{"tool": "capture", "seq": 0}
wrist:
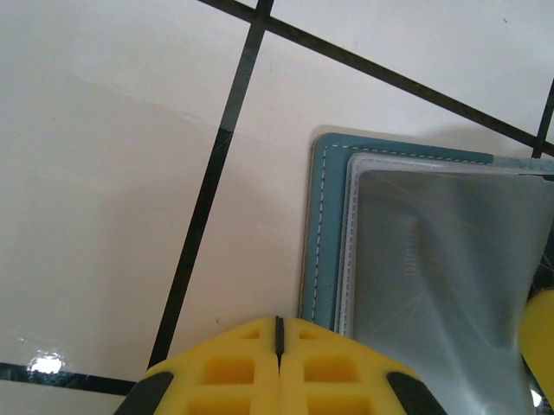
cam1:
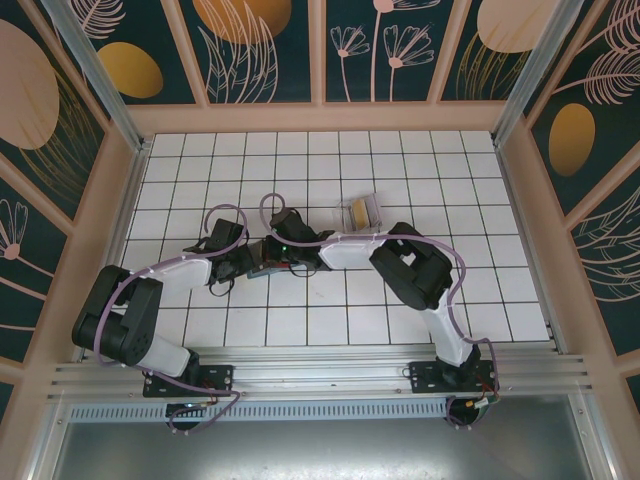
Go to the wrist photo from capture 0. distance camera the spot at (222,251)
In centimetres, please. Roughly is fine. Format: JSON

{"result_cm": 9}

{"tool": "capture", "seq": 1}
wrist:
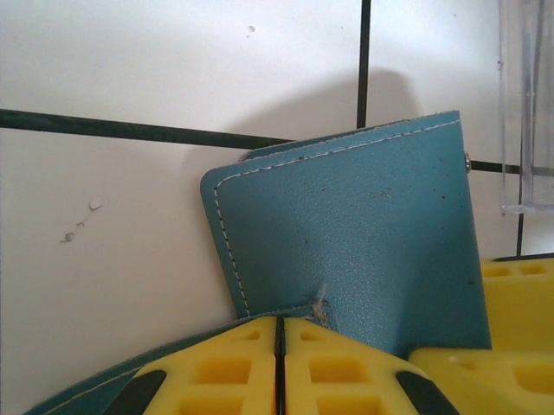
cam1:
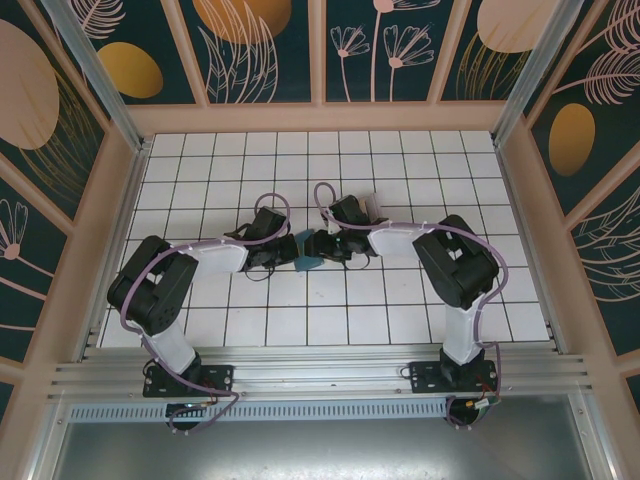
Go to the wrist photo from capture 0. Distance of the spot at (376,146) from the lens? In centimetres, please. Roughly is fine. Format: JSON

{"result_cm": 10}

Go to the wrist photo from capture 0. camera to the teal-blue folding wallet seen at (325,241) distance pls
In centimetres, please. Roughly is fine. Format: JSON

{"result_cm": 9}

